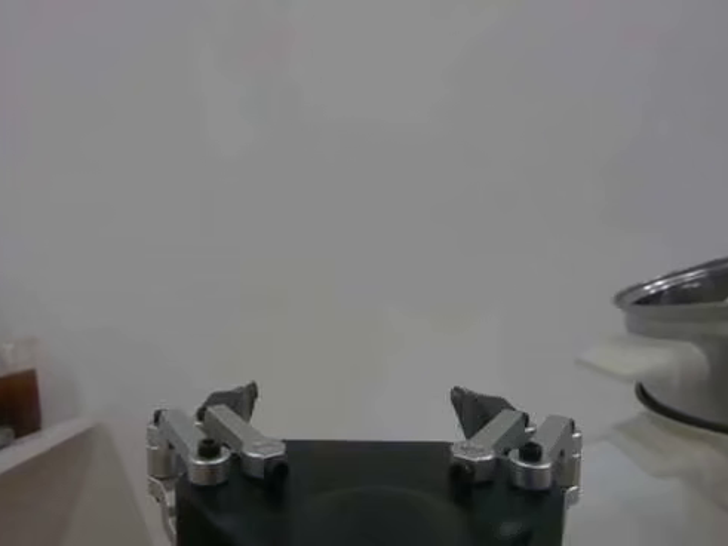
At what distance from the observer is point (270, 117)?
64.1cm

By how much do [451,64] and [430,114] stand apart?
0.07m

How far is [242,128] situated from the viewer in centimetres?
64.1

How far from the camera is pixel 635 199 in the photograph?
2.141 ft

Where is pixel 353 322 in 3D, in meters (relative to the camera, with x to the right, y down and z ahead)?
(-0.015, 0.066, 0.654)

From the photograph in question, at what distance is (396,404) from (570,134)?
1.382 ft

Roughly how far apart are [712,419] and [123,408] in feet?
2.16

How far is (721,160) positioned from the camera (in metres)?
0.65

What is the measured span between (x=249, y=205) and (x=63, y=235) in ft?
0.87

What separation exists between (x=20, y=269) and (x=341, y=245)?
0.45 meters

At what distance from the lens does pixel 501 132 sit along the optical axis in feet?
2.12

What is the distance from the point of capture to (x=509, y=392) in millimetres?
660

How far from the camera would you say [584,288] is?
2.151 ft

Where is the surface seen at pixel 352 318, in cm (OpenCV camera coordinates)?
(-1.7, 6.0, 65.3)

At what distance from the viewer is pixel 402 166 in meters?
0.65

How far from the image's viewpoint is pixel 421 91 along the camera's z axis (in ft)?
2.10

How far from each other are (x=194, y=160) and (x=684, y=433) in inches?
23.43

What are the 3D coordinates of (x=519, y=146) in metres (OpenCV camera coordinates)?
(0.202, -0.165, 0.647)
